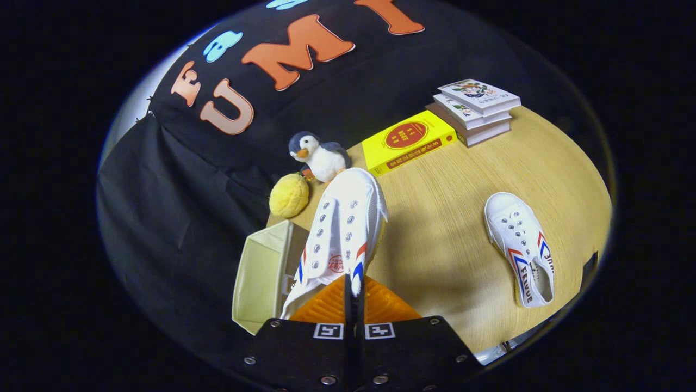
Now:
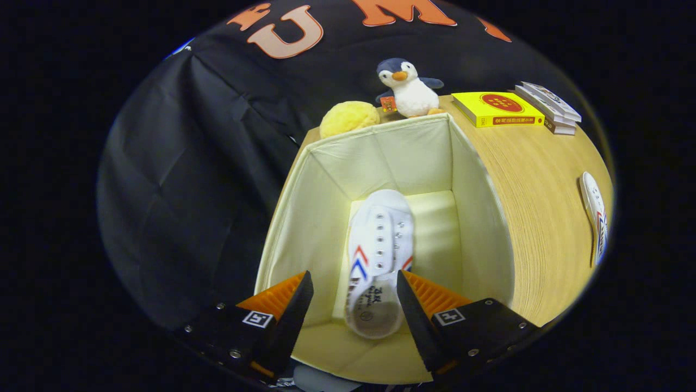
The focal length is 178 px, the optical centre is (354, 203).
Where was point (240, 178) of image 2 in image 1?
[237, 236]
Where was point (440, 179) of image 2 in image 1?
hidden
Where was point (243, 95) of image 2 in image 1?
[220, 168]
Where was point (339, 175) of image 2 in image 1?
[268, 247]
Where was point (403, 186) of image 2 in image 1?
hidden
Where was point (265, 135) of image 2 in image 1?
[247, 199]
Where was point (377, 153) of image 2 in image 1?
[275, 237]
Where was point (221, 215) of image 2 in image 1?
[228, 266]
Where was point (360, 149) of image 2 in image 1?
[266, 236]
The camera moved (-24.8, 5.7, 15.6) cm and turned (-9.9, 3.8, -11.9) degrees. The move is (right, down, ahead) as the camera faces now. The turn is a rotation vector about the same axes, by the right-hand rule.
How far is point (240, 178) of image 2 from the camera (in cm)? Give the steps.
Match in image 1: (237, 236)
Lens distortion: too large to triangulate
Estimated depth: about 72.2 cm
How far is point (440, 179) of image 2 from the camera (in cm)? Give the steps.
Match in image 1: hidden, so can't triangulate
Estimated depth: about 24.9 cm
